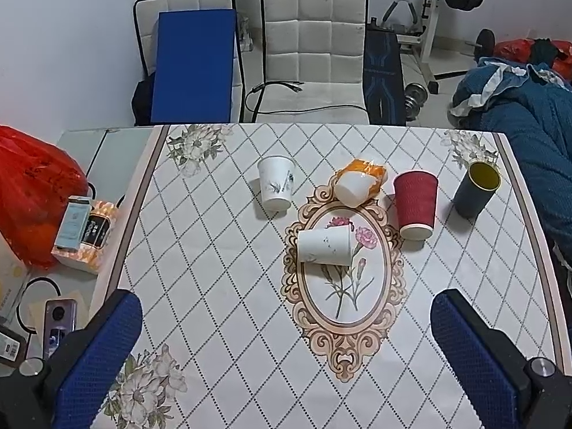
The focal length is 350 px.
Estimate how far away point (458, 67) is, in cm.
222.4
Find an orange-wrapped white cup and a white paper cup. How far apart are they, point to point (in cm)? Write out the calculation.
Orange-wrapped white cup: pixel (360, 179), depth ≈ 62.3 cm
White paper cup: pixel (276, 169), depth ≈ 64.4 cm
Offset across the image ≈ 15.1 cm
Depth offset = 64.4 − 62.3 = 2.1 cm
Straight-line distance = √(offset across the image² + depth offset²) = √(15.1² + 2.1²) = 15.2 cm
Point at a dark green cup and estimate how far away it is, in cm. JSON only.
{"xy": [478, 185], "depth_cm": 60.2}
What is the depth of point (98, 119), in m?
1.016
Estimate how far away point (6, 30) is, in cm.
53.9
